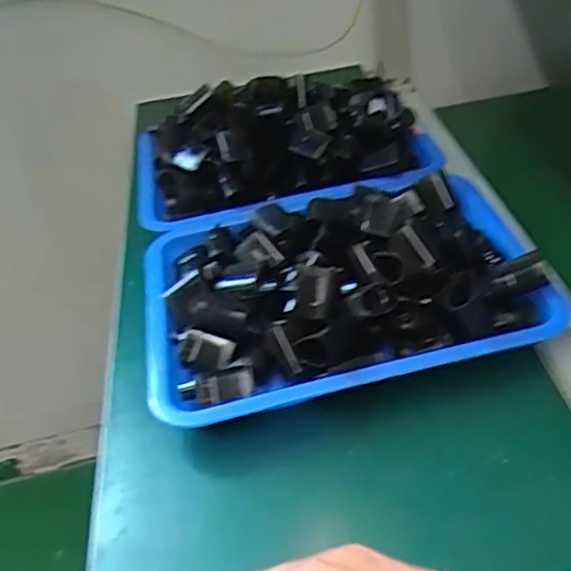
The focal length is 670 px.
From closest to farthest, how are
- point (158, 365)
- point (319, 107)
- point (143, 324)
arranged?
point (158, 365), point (143, 324), point (319, 107)

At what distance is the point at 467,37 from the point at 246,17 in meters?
0.35

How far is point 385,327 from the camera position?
518 mm

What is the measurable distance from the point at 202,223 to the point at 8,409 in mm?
919

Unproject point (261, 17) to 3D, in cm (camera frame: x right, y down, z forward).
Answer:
(-3.7, -41.9, 106.1)

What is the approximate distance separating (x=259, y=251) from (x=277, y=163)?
0.16 meters

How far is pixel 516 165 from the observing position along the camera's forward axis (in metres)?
0.98

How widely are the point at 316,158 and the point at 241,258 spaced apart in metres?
0.18

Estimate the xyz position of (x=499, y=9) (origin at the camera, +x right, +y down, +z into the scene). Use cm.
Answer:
(33.4, -43.0, 102.5)

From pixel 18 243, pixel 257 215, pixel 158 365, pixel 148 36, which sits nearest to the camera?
pixel 158 365

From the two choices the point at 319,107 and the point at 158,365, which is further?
the point at 319,107

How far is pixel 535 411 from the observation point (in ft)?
1.53

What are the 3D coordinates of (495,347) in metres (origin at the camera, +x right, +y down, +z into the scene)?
(0.157, 0.046, 0.488)

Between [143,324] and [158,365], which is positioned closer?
[158,365]

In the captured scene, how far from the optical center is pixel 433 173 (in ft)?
2.29

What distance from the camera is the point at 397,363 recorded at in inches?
19.19

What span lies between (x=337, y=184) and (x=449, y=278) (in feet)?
0.70

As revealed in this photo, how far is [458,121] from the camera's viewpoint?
94.9 centimetres

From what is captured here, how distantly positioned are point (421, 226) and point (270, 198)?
0.16m

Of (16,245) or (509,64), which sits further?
(16,245)

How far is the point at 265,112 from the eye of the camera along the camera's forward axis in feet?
2.52

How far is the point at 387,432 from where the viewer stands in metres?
0.47

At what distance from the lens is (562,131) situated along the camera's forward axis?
96.0 centimetres
